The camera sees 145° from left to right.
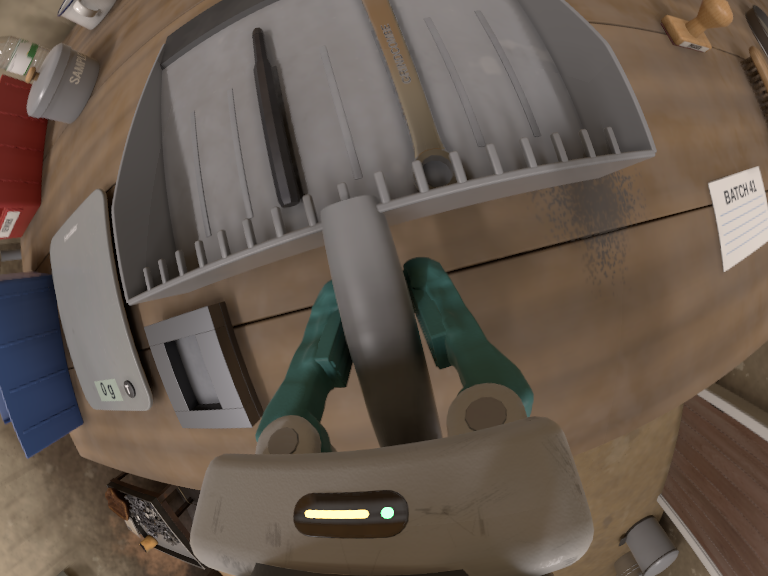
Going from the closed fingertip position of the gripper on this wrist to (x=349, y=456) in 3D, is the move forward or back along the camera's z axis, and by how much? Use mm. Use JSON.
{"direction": "back", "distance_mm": 76}

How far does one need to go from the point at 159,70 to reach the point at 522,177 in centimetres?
24.8

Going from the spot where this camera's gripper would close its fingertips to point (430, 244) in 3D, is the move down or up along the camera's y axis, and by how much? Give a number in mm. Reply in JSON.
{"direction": "up", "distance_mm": 27}

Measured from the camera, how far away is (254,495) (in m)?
0.043

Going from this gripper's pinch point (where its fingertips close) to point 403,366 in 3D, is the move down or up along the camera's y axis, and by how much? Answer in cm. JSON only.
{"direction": "down", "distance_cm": 2.3}

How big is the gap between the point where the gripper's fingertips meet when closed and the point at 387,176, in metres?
0.054

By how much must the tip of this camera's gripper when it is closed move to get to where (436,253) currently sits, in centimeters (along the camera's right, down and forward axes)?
(3.1, -2.1, 5.2)

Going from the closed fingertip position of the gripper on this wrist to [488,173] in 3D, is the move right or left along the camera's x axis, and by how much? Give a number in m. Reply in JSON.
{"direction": "right", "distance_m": 0.049}

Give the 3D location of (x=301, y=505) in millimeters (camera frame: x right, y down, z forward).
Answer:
(-14, 36, 40)

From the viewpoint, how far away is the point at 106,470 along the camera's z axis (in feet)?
3.100

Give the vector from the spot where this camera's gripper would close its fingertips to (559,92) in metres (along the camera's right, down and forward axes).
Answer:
(0.091, -0.103, -0.007)

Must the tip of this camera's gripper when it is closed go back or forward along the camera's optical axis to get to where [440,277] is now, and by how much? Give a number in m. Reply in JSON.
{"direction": "back", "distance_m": 0.019}

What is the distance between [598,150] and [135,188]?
0.245 meters

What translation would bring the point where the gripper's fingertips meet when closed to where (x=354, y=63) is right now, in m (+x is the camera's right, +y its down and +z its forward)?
(-0.015, -0.118, 0.004)

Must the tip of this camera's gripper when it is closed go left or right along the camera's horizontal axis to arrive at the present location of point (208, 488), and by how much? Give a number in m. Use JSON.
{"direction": "left", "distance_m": 0.035}

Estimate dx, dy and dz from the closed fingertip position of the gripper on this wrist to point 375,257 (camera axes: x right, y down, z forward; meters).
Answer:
(-0.002, -0.010, -0.033)

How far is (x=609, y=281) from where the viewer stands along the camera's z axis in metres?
0.161

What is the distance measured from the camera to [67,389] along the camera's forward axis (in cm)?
24.6

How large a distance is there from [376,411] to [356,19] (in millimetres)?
193

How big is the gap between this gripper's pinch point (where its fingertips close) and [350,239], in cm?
3.8
